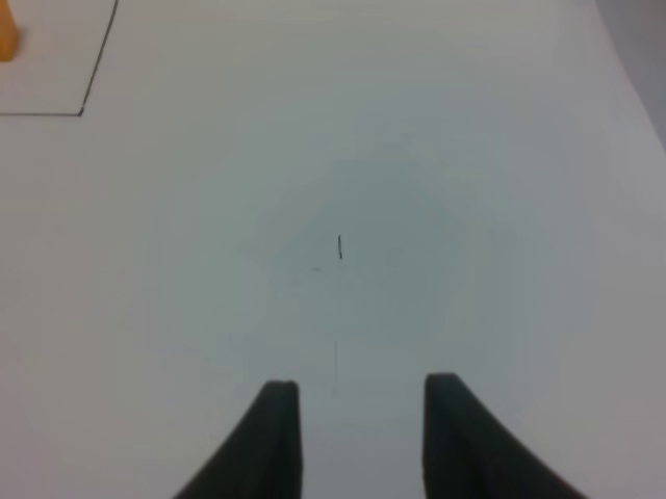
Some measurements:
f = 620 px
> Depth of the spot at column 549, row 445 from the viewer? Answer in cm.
35.7 cm
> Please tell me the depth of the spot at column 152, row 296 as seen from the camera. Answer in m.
0.400 m
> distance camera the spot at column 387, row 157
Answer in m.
0.497 m
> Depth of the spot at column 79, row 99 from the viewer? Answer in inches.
19.6 in
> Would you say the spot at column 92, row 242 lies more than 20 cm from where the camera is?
yes
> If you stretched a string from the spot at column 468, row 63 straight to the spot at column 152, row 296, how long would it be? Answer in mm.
365 mm
